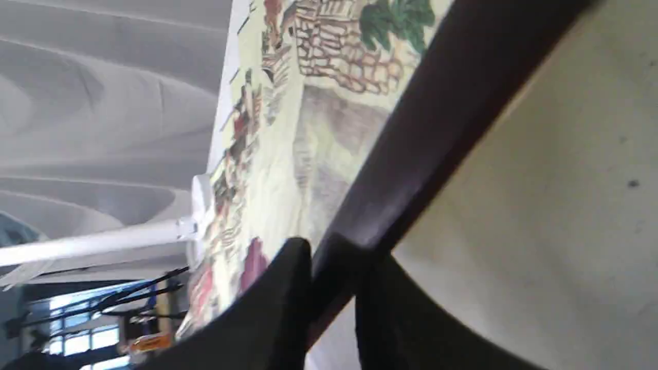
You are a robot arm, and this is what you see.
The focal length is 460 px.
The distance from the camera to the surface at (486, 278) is 15 centimeters.
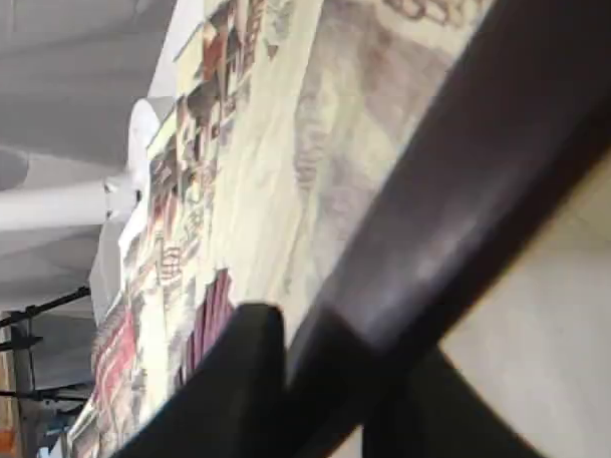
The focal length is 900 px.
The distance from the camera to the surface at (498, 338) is 29 centimeters.
